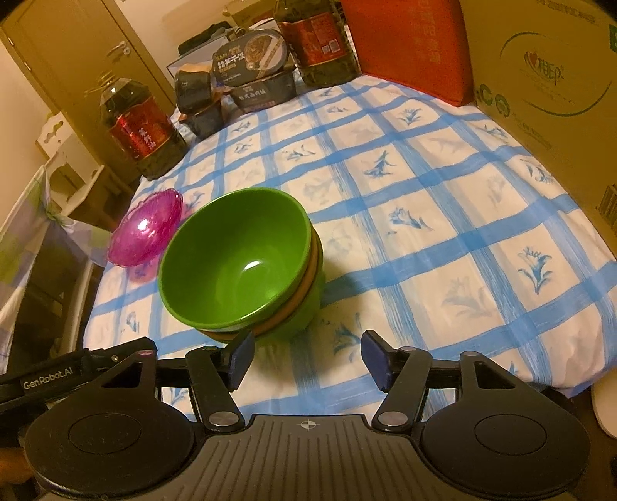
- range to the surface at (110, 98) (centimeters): 49.9
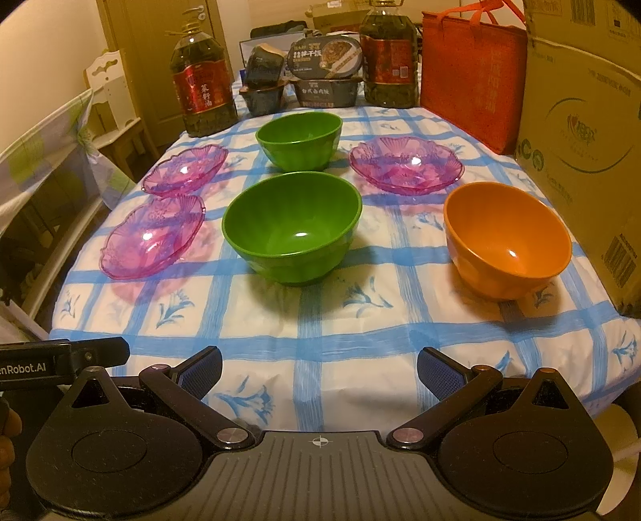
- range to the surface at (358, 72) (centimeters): 64.0
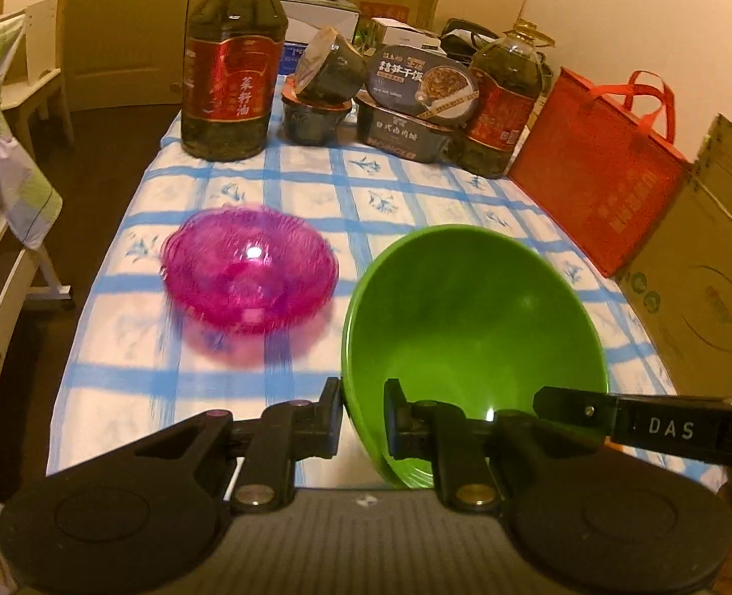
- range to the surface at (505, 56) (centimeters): 57.6
